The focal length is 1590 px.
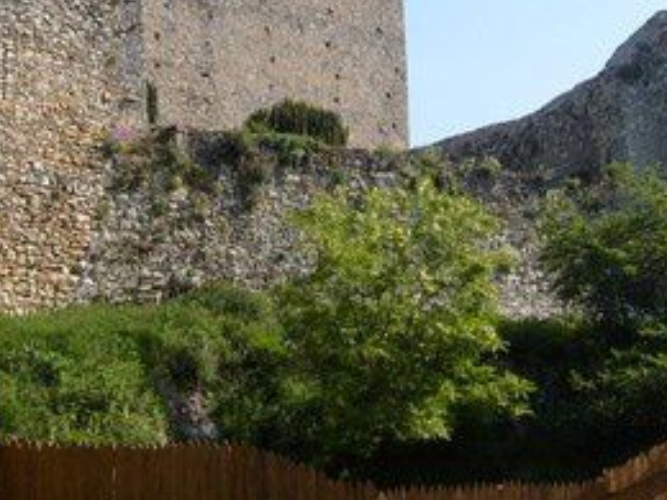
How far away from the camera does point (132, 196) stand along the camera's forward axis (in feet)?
79.8

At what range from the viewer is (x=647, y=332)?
920 inches

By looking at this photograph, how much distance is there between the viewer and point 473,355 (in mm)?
20852

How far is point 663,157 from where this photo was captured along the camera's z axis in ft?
105

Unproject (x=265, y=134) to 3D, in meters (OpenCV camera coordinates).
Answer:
(-1.15, -1.96, 26.86)

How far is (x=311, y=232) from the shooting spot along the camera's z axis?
73.7ft

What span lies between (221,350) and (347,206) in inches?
145

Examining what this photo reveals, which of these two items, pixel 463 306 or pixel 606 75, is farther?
pixel 606 75

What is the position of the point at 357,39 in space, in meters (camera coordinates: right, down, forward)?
(0.59, -5.09, 38.22)

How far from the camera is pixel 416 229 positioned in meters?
22.5

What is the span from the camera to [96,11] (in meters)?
24.5

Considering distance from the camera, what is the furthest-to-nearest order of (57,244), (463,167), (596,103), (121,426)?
(596,103) → (463,167) → (57,244) → (121,426)

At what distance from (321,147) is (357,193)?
1005 millimetres

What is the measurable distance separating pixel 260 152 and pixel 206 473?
10.9 m

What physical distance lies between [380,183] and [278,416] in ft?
22.5

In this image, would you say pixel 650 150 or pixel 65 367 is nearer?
pixel 65 367

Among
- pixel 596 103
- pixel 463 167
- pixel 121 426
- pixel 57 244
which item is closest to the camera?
pixel 121 426

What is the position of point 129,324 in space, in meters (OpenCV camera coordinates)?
(-2.79, 1.01, 21.86)

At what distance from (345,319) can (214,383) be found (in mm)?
2173

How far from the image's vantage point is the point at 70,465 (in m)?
15.8

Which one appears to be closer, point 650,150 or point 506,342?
point 506,342

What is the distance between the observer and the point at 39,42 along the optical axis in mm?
23515

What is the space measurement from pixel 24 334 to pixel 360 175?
8067 millimetres
